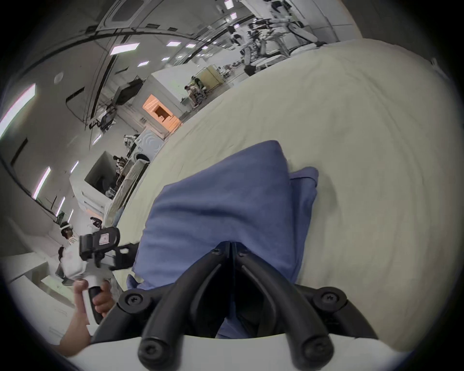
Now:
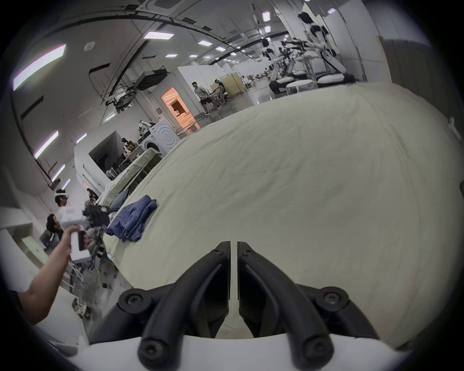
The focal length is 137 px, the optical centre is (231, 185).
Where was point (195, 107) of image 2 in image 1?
[177, 109]
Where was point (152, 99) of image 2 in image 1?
[134, 111]
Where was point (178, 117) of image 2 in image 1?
[164, 122]
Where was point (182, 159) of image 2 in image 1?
[158, 164]
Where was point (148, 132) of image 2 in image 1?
[134, 144]
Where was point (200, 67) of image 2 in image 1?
[174, 68]
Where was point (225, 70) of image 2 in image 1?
[201, 65]
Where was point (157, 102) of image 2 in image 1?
[139, 112]
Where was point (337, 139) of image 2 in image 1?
[291, 99]
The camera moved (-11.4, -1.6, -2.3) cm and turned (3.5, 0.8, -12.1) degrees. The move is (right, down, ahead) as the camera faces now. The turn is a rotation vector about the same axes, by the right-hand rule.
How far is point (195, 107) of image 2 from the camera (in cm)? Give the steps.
Match in image 1: (177, 109)
Lens distortion: too large to triangulate
Estimated depth: about 649.9 cm
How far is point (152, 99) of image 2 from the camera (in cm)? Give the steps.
Match in image 1: (134, 111)
Lens distortion: too large to triangulate
Estimated depth: about 602.0 cm
